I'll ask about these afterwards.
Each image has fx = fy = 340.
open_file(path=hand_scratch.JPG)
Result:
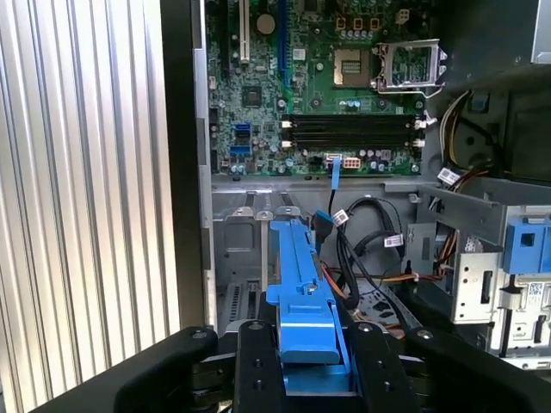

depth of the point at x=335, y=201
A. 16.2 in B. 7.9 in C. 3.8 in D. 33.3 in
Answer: A
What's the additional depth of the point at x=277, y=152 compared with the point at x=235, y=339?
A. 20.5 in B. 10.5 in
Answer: B
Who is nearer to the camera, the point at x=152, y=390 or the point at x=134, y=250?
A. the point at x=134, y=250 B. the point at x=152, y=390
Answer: B
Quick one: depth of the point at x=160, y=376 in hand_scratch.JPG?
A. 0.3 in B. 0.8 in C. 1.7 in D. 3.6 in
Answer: D
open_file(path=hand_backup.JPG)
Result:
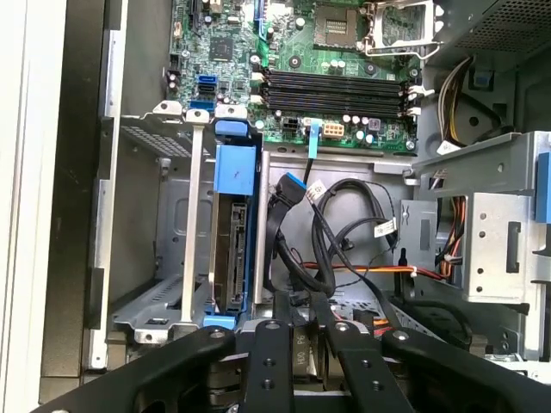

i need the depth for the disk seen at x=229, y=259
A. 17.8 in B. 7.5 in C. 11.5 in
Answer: B
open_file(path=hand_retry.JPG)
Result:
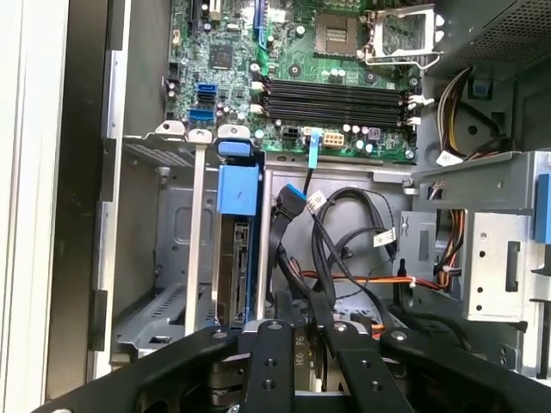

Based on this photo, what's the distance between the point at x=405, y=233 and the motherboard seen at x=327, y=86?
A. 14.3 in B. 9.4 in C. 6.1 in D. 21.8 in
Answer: C
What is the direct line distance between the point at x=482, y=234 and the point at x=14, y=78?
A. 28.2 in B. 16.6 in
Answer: B
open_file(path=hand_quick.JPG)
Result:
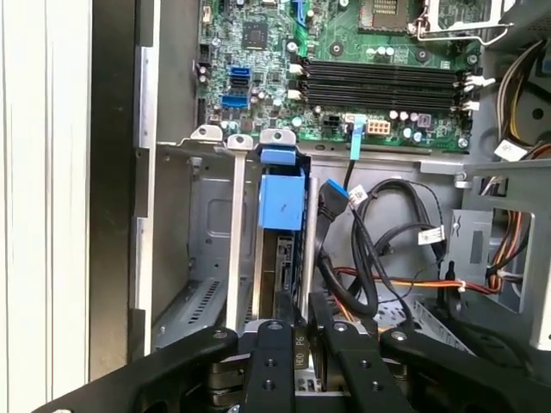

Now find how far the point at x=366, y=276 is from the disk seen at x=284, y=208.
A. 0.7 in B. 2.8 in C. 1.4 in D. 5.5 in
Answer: D
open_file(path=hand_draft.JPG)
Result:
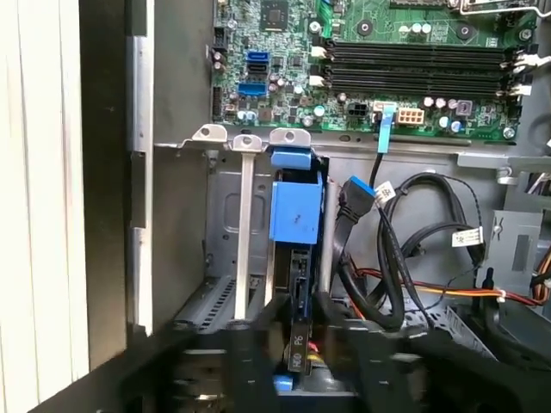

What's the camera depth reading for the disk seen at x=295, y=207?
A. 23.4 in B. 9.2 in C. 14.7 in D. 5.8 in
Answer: D
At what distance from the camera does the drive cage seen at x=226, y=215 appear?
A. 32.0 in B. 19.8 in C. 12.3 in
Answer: C
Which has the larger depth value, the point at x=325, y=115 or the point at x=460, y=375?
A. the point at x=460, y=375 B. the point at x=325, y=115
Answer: B
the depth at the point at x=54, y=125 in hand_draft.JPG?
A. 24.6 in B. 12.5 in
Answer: B
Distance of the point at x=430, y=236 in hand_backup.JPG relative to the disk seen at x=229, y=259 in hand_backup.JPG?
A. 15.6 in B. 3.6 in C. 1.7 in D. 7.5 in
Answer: D
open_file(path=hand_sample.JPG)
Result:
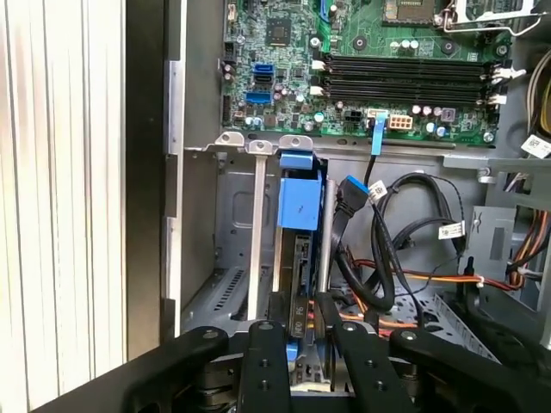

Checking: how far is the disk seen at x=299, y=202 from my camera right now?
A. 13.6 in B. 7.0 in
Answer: B
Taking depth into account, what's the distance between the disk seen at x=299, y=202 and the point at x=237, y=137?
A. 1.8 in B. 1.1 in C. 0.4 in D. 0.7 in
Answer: A
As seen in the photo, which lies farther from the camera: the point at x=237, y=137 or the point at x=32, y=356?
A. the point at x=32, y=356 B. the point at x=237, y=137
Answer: A
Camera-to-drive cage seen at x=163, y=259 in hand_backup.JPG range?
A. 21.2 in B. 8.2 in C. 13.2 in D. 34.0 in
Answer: C
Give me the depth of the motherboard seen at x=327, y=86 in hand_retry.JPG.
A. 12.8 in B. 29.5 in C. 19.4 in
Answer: A
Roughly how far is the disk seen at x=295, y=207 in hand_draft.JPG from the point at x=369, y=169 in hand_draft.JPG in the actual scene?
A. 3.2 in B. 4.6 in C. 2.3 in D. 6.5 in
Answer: D
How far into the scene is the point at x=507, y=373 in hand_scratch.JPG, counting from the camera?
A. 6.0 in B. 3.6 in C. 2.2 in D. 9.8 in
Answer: B
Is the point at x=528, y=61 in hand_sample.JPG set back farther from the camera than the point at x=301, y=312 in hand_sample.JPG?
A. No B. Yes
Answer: B
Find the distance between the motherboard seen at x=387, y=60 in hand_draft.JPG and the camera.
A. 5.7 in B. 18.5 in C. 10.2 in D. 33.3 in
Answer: C
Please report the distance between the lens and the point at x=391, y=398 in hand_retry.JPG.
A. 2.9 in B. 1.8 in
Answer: A
